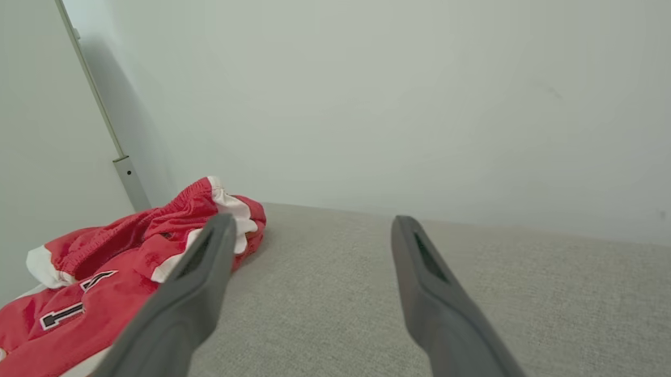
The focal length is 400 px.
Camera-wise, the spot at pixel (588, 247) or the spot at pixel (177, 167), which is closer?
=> the spot at pixel (588, 247)
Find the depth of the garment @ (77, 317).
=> ~275 mm
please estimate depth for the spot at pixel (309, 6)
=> ~555 mm
